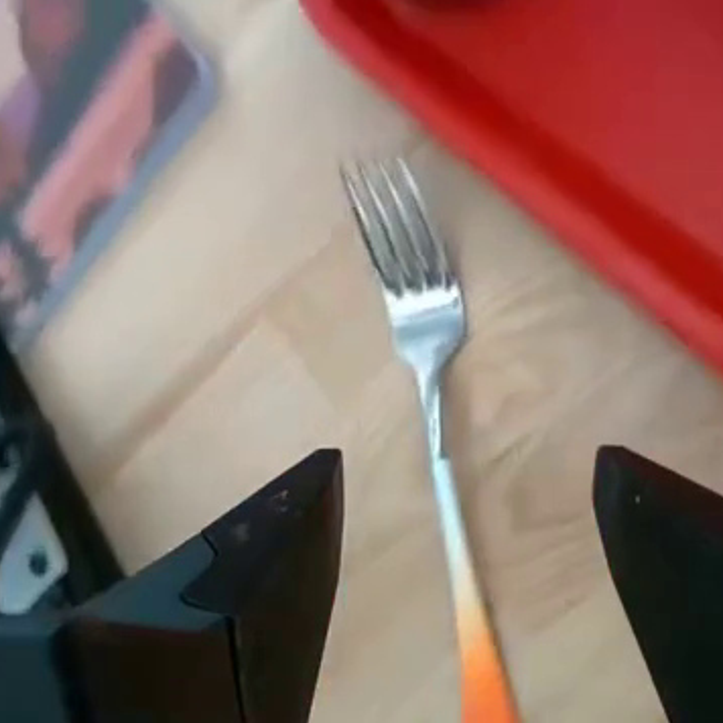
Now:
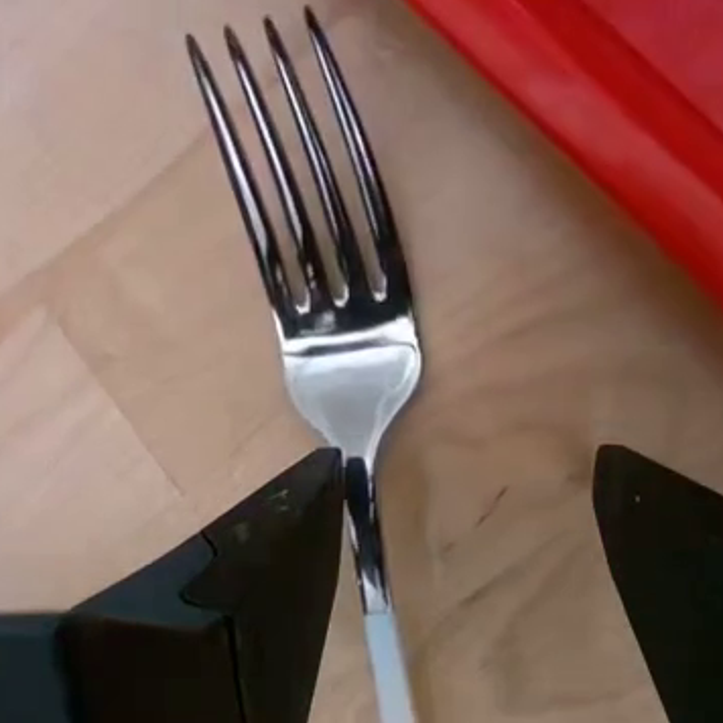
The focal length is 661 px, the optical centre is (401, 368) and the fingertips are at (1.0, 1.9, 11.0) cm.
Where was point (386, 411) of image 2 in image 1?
[446, 348]
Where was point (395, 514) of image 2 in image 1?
[449, 411]
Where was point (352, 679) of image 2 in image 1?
[425, 521]
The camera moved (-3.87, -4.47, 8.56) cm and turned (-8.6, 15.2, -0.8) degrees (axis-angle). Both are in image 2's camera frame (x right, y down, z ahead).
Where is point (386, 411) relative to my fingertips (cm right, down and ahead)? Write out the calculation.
Same point in image 1: (446, 348)
Lens distortion: small
Corrected for the turn = (446, 348) rotated by (8.6, -15.2, 0.8) degrees = (269, 245)
Shift in y = 245 - 411 = -166 px
Pixels from centre = 245 - 368 = -123 px
Depth = (focal length * move down - pixels from centre * move ahead) / shift = (661 * (-4.47) - (-123) * 8.56) / (-166) = (-2954.67 - (-1052.88)) / (-166) = -1901.79 / (-166) = 11.5 cm
Right of the camera = (x - centre x) * depth / focal length = (386 - 401) * 11.5 / 661 = -0.3 cm
Down from the camera = (y - centre y) * depth / focal length = (411 - 368) * 11.5 / 661 = 0.7 cm
Offset = (right, down, depth) - fingertips = (-0.3, 0.7, 11.5) - (1.0, 1.9, 11.0) = (-1.3, -1.2, 0.5) cm
Between the fingers? maybe
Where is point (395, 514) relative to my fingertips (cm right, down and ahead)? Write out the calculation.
Same point in image 1: (449, 411)
Lens distortion: small
Corrected for the turn = (449, 411) rotated by (8.6, -15.2, 0.8) degrees = (272, 310)
Shift in y = 310 - 514 = -204 px
Pixels from centre = 310 - 368 = -58 px
Depth = (focal length * move down - pixels from centre * move ahead) / shift = (661 * (-4.47) - (-58) * 8.56) / (-204) = (-2954.67 - (-496.48)) / (-204) = -2458.19 / (-204) = 12.0 cm
Right of the camera = (x - centre x) * depth / focal length = (395 - 401) * 12.0 / 661 = -0.1 cm
Down from the camera = (y - centre y) * depth / focal length = (514 - 368) * 12.0 / 661 = 2.7 cm
Offset = (right, down, depth) - fingertips = (-0.1, 2.7, 12.0) - (1.0, 1.9, 11.0) = (-1.1, 0.8, 1.0) cm
Between the fingers? maybe
